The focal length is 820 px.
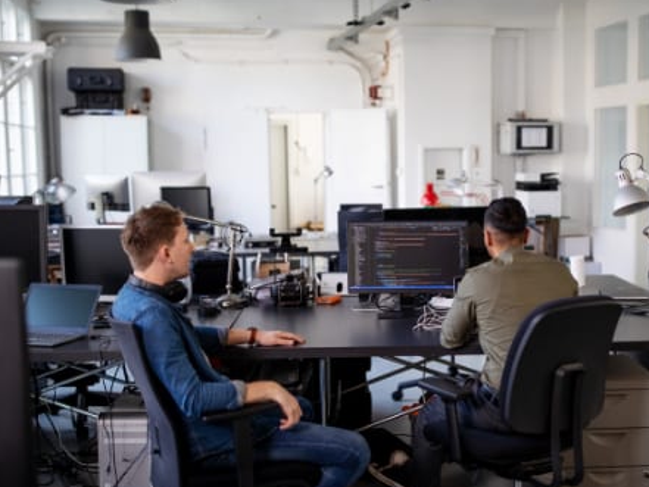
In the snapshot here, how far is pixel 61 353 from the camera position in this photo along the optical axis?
3105mm

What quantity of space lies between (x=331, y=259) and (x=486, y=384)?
2826 millimetres

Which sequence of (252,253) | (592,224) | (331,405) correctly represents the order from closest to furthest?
(331,405)
(252,253)
(592,224)

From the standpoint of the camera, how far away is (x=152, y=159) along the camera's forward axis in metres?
10.0

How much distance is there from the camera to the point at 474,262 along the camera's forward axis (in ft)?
13.4

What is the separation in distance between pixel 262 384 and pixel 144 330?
407 mm

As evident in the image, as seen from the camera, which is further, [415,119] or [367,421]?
[415,119]

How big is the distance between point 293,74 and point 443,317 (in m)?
7.16

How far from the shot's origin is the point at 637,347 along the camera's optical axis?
3.08 meters

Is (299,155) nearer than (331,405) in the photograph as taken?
No

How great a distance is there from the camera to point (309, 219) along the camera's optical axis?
39.4 feet

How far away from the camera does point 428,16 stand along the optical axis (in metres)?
9.20

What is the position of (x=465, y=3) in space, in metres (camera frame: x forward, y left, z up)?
(9.08, -1.57, 2.67)

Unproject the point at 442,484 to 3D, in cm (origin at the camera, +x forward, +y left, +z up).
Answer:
(364, -52, -107)

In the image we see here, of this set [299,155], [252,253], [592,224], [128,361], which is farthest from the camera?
[299,155]

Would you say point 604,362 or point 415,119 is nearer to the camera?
point 604,362

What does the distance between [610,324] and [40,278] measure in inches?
89.2

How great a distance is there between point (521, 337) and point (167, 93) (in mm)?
8239

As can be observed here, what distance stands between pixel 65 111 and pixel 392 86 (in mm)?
3773

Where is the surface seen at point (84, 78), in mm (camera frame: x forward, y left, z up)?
(9193, 2655, 1827)

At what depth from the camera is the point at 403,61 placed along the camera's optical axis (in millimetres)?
9280

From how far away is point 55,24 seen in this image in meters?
9.57

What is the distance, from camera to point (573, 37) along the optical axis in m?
9.28
